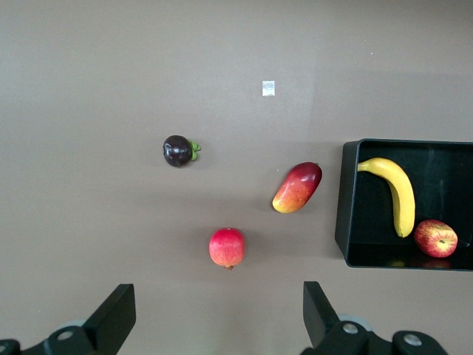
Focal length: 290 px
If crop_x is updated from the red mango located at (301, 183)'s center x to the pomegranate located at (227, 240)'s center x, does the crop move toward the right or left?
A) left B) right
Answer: A) left
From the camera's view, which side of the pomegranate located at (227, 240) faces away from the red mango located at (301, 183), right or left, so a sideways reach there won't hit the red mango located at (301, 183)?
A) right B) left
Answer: B) left
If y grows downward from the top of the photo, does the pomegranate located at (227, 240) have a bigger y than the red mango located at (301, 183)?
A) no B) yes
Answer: B) yes
